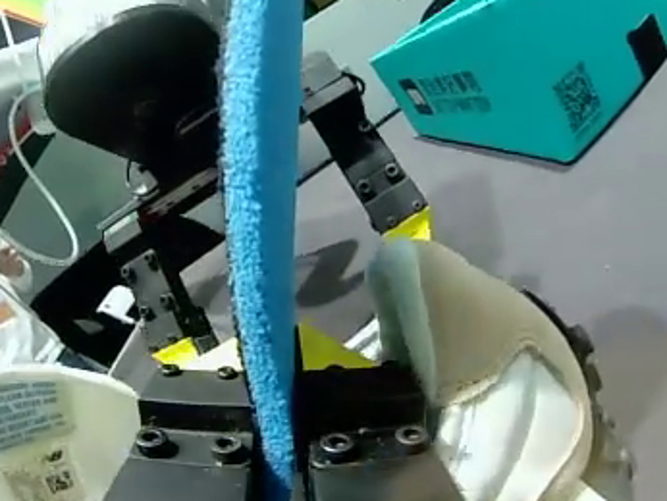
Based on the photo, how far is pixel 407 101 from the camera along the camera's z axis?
53.6 centimetres

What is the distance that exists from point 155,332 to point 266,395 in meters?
0.106

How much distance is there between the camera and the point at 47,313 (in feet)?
7.375

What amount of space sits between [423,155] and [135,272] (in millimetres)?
442

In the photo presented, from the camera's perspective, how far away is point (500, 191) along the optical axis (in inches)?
12.83

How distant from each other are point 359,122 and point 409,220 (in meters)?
0.044

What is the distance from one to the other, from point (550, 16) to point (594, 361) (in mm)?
238

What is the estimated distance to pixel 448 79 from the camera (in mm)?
374

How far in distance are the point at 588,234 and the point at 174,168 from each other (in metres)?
0.233

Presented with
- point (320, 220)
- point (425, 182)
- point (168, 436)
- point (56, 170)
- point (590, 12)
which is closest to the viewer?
point (168, 436)

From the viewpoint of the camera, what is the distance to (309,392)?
0.278ft

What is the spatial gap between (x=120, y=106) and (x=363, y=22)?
8.337ft

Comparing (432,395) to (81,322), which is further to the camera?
(81,322)

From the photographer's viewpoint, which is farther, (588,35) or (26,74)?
(26,74)

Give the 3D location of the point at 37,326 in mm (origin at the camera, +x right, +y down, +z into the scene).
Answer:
(-868, 271, 985)

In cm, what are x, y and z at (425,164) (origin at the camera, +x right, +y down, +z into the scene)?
(11.6, -10.4, 49.8)

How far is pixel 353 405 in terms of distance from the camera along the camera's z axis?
8.1 cm

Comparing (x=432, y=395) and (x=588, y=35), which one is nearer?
(x=432, y=395)

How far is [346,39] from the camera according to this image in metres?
2.288

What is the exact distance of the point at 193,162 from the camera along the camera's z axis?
0.172 m

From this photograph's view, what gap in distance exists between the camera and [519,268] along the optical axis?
0.784 ft

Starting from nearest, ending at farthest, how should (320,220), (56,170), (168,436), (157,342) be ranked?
(168,436) < (157,342) < (320,220) < (56,170)

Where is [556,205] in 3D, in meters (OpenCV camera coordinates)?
(0.158, -0.025, 0.257)
